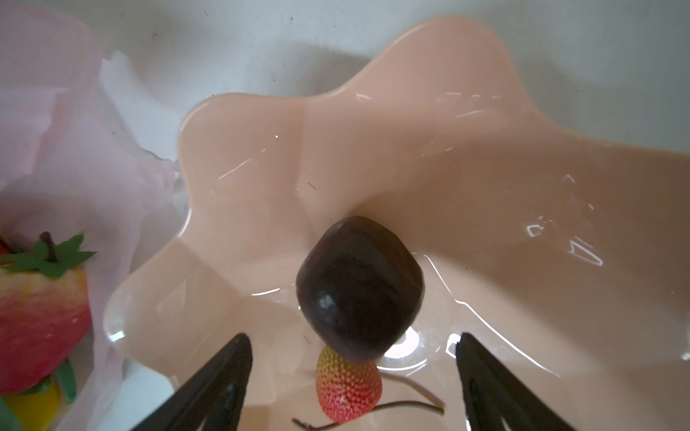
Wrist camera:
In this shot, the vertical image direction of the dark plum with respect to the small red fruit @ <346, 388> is up.
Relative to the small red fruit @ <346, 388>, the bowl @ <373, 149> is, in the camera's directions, 0.013 metres right, 0.117 metres up and 0.020 metres back.
